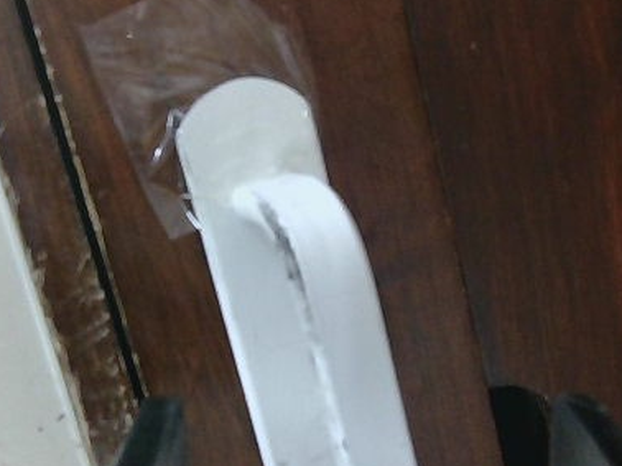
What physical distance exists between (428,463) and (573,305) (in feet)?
0.179

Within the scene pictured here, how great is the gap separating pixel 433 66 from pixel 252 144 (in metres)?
0.049

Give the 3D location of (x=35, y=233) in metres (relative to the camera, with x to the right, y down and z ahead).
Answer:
(-0.054, 0.000, 0.152)

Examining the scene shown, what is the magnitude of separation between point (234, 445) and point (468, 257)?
7.0cm

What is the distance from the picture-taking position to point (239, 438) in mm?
168

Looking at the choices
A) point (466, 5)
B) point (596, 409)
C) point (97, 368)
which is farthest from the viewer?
point (466, 5)

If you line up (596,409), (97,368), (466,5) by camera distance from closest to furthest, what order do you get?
(596,409) < (97,368) < (466,5)

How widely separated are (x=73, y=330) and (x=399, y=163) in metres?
0.079

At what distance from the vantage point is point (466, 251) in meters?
0.186

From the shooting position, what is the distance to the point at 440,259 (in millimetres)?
182

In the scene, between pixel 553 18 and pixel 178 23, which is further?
pixel 553 18

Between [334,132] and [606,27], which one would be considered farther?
[606,27]

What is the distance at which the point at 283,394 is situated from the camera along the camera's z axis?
16.3 centimetres

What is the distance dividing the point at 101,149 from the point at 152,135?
1.1 centimetres

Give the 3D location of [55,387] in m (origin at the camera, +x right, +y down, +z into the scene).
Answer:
(-0.054, 0.033, 0.163)

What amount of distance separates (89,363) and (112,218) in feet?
0.098

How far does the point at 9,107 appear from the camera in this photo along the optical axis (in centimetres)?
14.8

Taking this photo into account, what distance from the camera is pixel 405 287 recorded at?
0.589 ft

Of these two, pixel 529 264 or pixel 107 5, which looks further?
pixel 529 264

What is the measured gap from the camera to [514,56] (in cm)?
18.4

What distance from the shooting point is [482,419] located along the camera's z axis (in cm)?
19.0

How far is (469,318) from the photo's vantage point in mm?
187

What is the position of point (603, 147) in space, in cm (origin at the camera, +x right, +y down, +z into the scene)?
(7.4, -2.2, 19.5)
